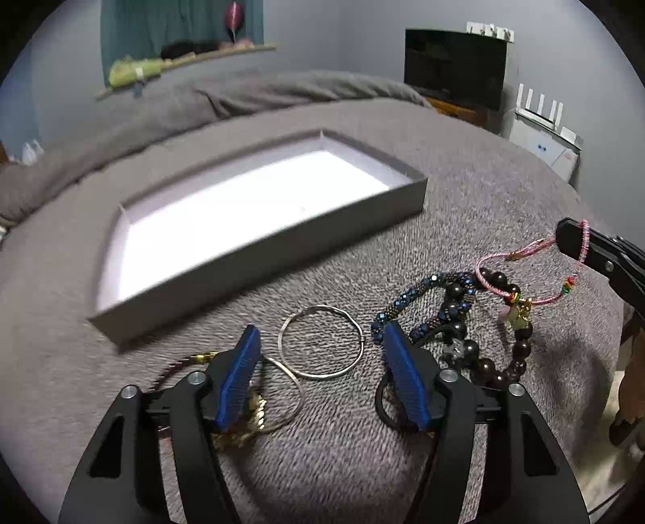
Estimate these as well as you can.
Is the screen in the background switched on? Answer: No, it's dark.
Estimate the distance from the camera to the point at (489,225). In cm, please. A rough figure will do. Answer: 20 centimetres or so.
How far off is the shallow grey box at (262,242) from whoever took this picture? In cm, please. A rough figure will do. Answer: Its depth is about 14 centimetres.
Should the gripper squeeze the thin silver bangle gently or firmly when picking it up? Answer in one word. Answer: Gently
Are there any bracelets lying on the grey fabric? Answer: Yes, several.
